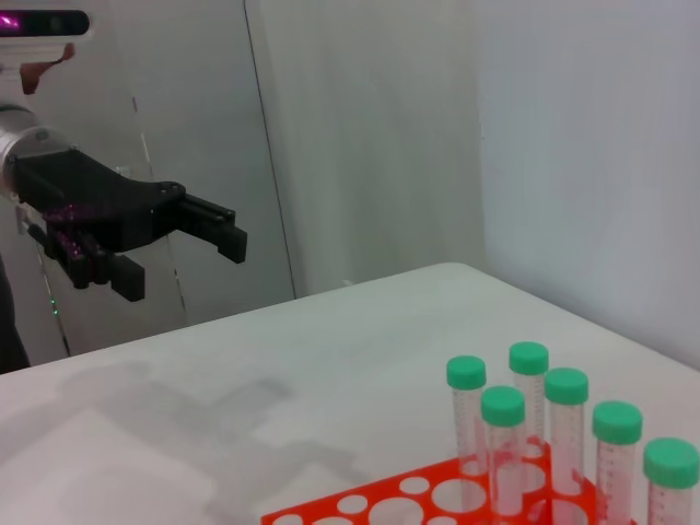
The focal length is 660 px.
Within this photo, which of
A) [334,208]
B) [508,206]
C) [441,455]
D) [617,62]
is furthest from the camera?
[334,208]

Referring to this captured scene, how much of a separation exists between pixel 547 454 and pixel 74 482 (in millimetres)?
370

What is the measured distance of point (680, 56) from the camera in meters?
0.579

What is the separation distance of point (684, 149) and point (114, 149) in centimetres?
140.9

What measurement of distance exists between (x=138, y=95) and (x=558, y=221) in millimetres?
1195

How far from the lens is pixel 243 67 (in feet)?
5.444

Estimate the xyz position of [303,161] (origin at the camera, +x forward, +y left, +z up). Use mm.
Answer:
(1539, 125, 241)

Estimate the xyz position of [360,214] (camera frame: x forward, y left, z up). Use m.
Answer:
(1.324, -0.007, 0.100)

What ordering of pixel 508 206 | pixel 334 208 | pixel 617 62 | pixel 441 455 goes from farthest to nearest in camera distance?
pixel 334 208 > pixel 508 206 > pixel 617 62 > pixel 441 455

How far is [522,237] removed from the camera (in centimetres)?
85.7

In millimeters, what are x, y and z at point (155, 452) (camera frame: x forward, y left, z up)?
(569, 172, -160)

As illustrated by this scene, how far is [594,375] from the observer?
2.054 feet

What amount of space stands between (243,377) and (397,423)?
188 mm

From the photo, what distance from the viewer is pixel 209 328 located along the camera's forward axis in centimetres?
81.6

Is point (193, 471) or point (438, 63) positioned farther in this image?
point (438, 63)

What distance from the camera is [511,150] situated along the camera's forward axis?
0.835m

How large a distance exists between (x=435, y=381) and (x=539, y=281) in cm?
27.2

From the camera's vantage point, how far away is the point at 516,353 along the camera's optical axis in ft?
1.325

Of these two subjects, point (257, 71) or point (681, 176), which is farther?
point (257, 71)

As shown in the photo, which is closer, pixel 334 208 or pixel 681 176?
pixel 681 176

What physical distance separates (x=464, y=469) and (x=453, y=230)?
631 mm

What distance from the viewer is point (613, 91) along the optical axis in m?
0.660

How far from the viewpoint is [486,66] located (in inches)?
33.04
